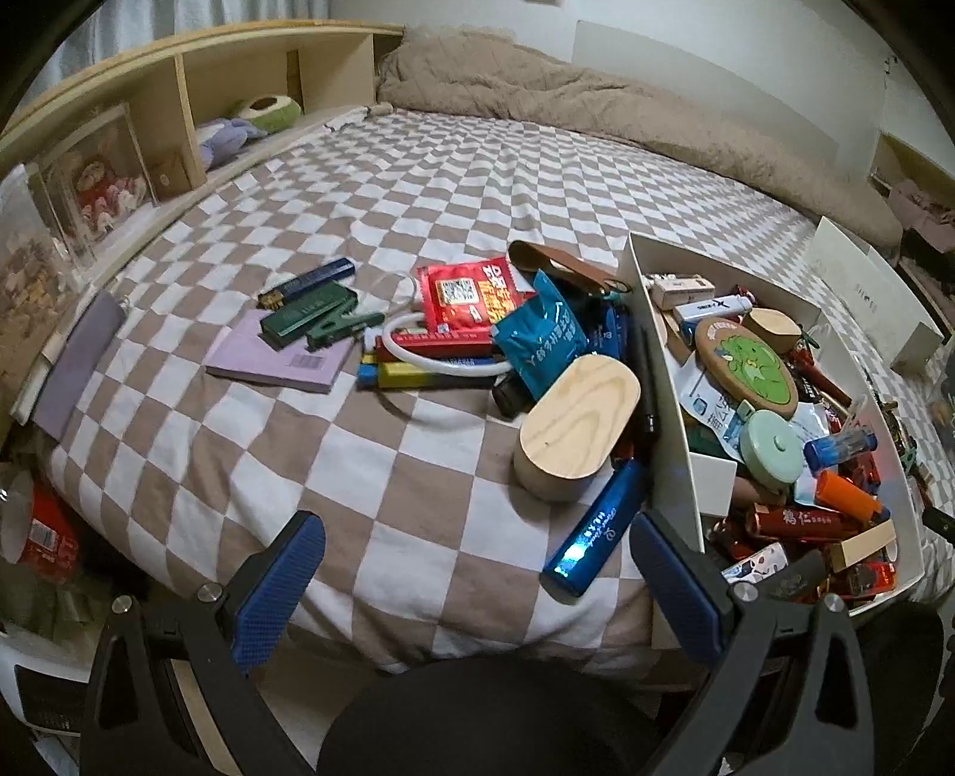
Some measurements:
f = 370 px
Which way in the image, up or down, should the robot move the oval wooden board located at (568,434) to put it at the red packet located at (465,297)?
up

If the robot picked up the white cardboard box located at (674,499), which horizontal direction would it need to carry it to reach the red packet?
left

With the gripper camera view in mind, would the oval wooden board located at (568,434) be narrower than 0.092 meters?
yes

hey, quick one: if someone slid the red packet over to the white cardboard box located at (674,499), would it be getting closer to the camera or farther from it?
closer

Compared to the round green-faced wooden coaster located at (741,362), does the oval wooden board located at (568,434) lie to the left or the right in this wrist-camera image?
left

in the photo, does the round green-faced wooden coaster located at (741,362) have to go down or up to get to the white cardboard box located at (674,499)?
down

